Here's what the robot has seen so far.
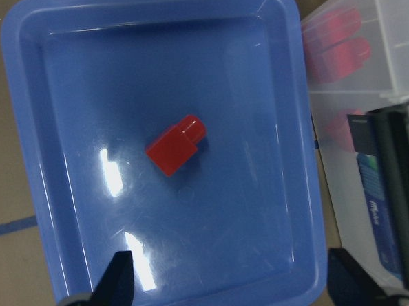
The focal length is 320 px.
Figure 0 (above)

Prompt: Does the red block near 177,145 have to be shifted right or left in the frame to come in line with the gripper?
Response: Right

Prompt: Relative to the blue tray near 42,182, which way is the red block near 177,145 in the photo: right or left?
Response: Right

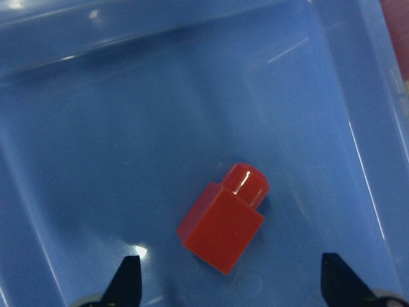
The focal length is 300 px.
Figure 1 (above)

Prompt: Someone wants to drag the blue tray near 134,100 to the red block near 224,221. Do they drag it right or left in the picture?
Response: Right

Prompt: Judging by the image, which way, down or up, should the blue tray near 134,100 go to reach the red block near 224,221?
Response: Down

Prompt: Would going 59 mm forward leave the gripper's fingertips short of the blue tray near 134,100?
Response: No

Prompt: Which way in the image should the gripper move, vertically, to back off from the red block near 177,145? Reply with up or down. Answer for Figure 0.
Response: Down

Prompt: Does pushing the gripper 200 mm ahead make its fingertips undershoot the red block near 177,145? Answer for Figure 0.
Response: No

